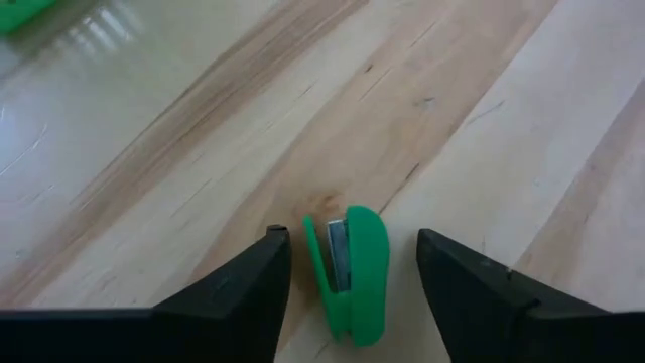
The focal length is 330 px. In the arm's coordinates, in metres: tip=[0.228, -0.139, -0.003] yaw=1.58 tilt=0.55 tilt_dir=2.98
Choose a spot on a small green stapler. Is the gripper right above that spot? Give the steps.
Small green stapler: at (353, 272)
Spot straight below the gripper: (355, 241)
Error right in the picture ≈ -0.002 m
Error up in the picture ≈ -0.010 m
Picture right, in the arm's axes = (cos(yaw), sin(yaw)) = (cos(1.58), sin(1.58)) = (-0.009, 1.000)
Picture up, in the arm's axes = (-sin(yaw), cos(yaw)) = (-1.000, -0.009)
Move = error right × picture right + error up × picture up = -0.002 × (-0.009, 1.000) + (-0.010) × (-1.000, -0.009) = (0.010, -0.002) m
New position = tip + move = (0.228, -0.139) + (0.010, -0.002) = (0.238, -0.141) m
Distance to move = √(0.010² + (-0.002)²) = 0.010 m
Lined up (within 0.02 m)? 0.010 < 0.02, so yes
